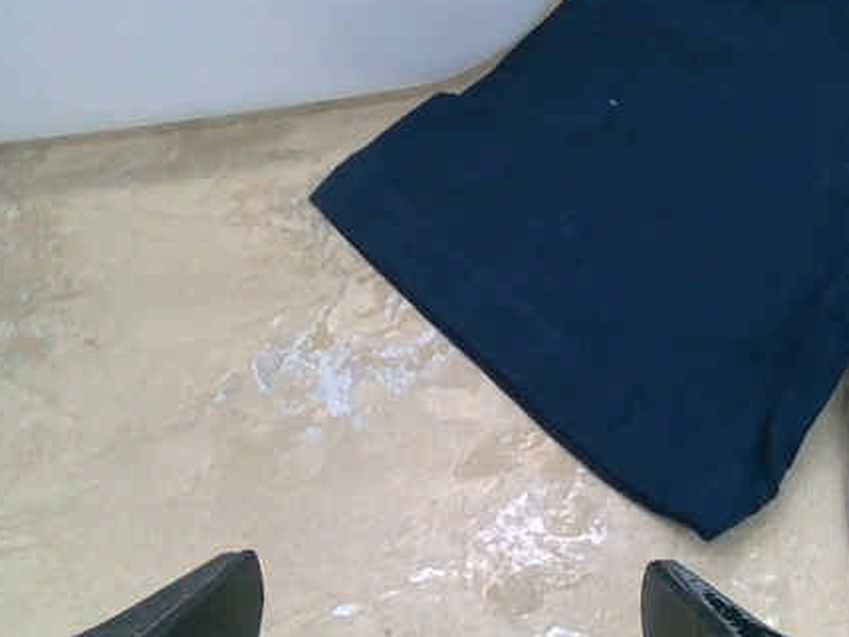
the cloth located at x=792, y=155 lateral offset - 9.6 centimeters to the right
